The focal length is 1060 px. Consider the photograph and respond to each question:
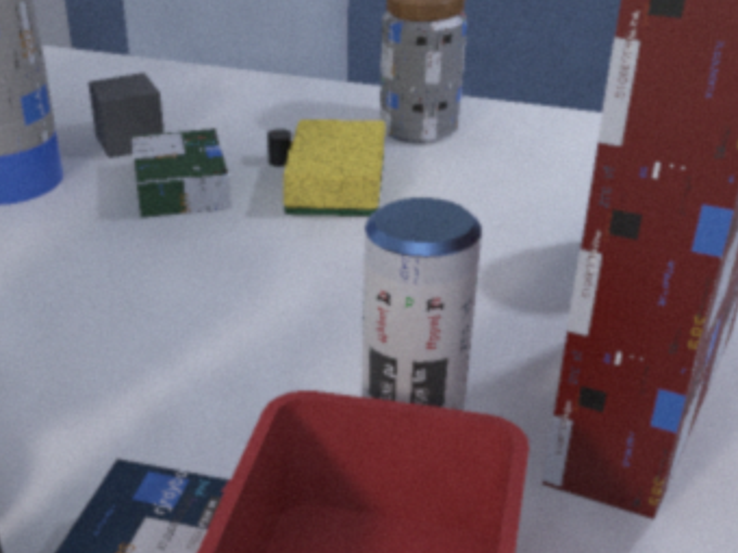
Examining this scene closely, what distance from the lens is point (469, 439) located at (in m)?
0.479

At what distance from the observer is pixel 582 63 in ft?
9.385

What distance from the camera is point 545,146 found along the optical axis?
2.956 ft

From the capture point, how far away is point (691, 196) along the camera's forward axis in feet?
1.447

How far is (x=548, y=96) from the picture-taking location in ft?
8.763

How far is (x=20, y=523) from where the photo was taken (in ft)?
1.649

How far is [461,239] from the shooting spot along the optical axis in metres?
0.482

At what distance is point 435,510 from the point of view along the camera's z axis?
1.653 feet

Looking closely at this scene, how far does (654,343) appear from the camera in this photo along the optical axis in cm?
47.6

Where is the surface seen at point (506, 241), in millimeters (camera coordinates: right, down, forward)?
(94, -22, 761)
